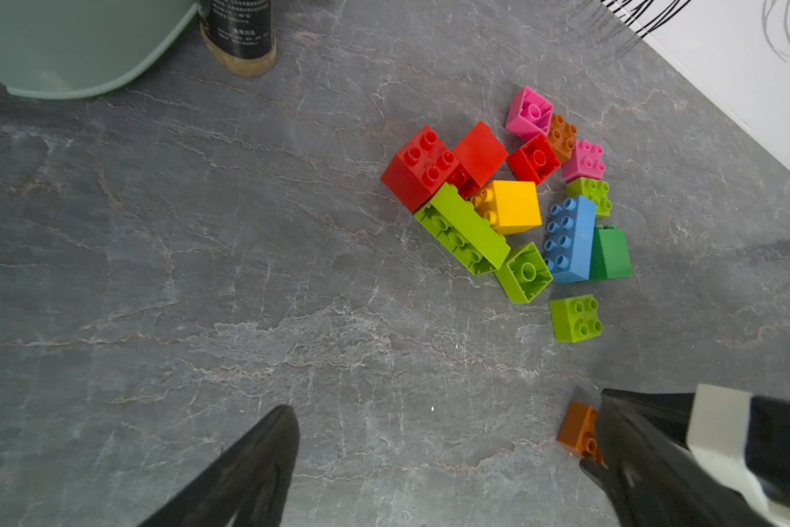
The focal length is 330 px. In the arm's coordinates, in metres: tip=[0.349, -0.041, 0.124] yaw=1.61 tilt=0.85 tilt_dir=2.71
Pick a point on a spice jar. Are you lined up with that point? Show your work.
Spice jar: pixel (237, 9)
Where the gripper would land if lowered vertically: (354, 375)
Offset right in the picture: about -0.080 m
Offset up in the picture: about 0.167 m
Picture right, in the arm's axes = (cos(yaw), sin(yaw)) = (cos(1.61), sin(1.61)) = (-0.039, 0.999)
Picture up, in the arm's axes = (-sin(yaw), cos(yaw)) = (-0.999, -0.039)
Move = offset right * picture right + offset up * picture up = -0.080 * (-0.039, 0.999) + 0.167 * (-0.999, -0.039) = (-0.164, -0.086) m
New position = tip + move = (0.349, -0.041) + (-0.164, -0.086) = (0.185, -0.127) m
Distance to move = sqrt((-0.164)^2 + (-0.086)^2) = 0.185 m
Lined up (within 0.02 m)? 0.185 >= 0.02, so no
